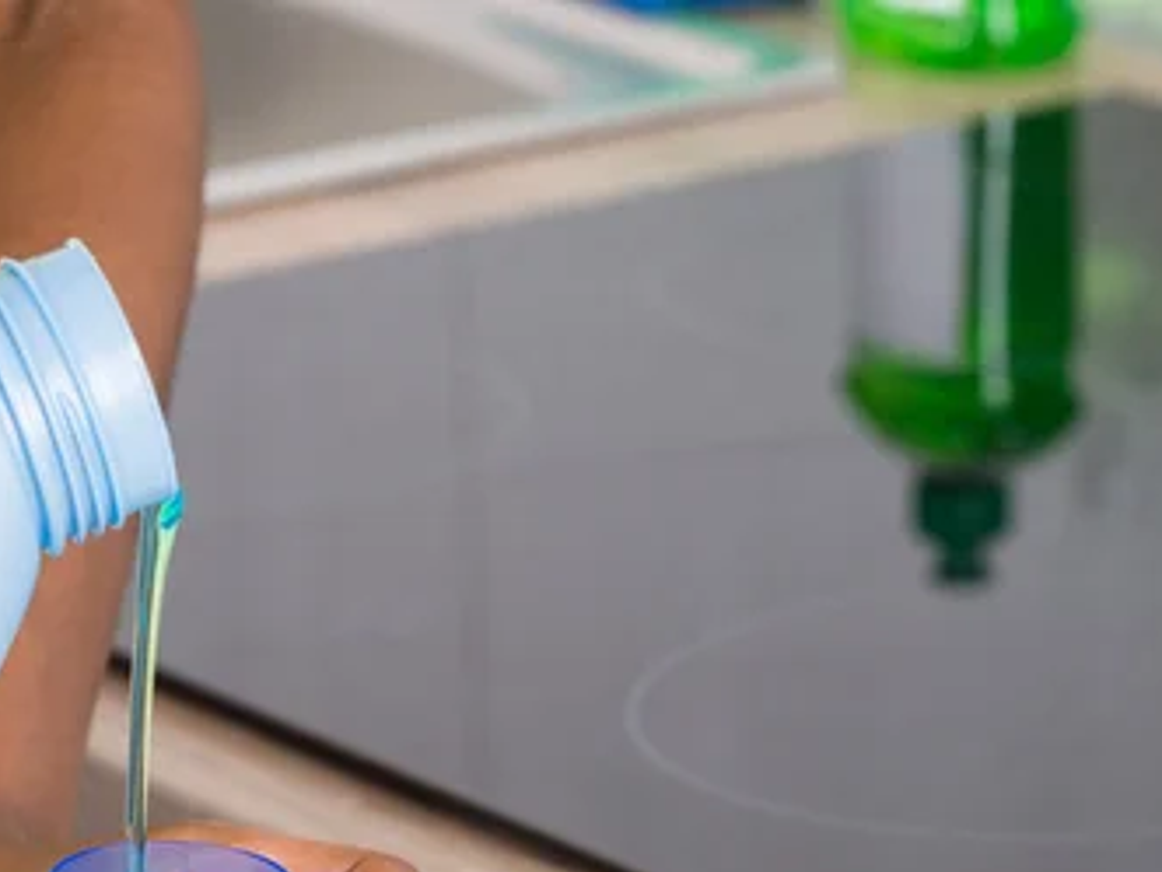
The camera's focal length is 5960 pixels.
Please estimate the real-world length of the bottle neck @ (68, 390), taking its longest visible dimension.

I'd guess 0.06 metres.

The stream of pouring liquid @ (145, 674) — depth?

The camera is 1.45 metres from the stream of pouring liquid @ (145, 674).

